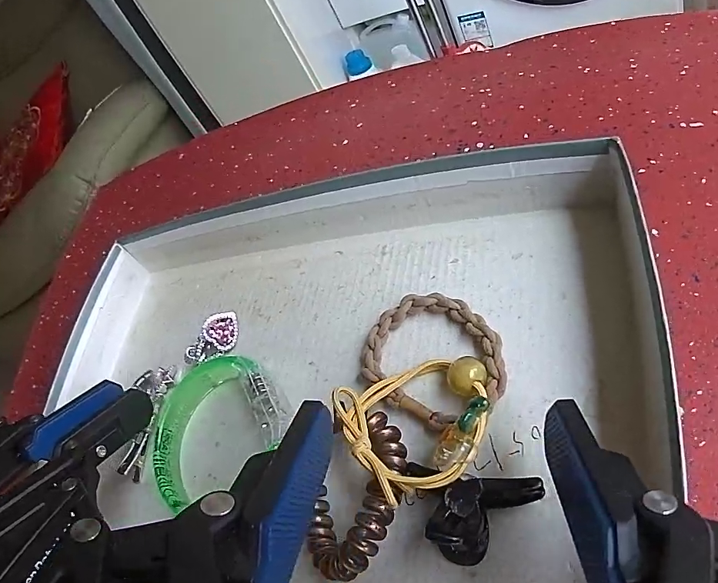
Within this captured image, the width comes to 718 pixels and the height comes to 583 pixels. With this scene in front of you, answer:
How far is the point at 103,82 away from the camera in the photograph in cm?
107.7

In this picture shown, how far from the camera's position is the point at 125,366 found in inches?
10.26

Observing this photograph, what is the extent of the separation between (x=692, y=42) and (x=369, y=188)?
0.748ft

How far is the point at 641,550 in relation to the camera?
0.199 feet

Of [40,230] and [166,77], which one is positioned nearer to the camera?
[40,230]

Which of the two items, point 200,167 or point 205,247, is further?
point 200,167

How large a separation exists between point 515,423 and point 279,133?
0.27 m

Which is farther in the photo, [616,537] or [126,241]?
[126,241]

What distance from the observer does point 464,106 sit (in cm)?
25.7

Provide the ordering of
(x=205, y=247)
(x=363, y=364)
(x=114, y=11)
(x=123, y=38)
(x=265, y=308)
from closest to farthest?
1. (x=363, y=364)
2. (x=265, y=308)
3. (x=205, y=247)
4. (x=114, y=11)
5. (x=123, y=38)

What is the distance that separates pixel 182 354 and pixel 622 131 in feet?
0.83

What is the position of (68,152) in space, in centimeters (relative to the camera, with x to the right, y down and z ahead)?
(-62.3, -28.4, 83.2)

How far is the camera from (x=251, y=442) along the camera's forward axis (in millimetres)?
187

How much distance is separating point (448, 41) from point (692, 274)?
107.1 centimetres

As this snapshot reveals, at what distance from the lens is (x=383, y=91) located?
309 mm

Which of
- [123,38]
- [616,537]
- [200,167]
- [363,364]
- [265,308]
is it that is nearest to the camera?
[616,537]

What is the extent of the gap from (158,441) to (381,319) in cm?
11.6

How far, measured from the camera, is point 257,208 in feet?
0.75

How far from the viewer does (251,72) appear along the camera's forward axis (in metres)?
0.89

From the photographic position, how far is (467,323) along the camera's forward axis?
167mm

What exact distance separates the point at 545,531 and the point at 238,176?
0.29m

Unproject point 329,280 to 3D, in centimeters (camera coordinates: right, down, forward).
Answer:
(-1.4, -0.5, 22.0)

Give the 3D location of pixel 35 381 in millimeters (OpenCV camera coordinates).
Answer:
(-273, 72, 322)
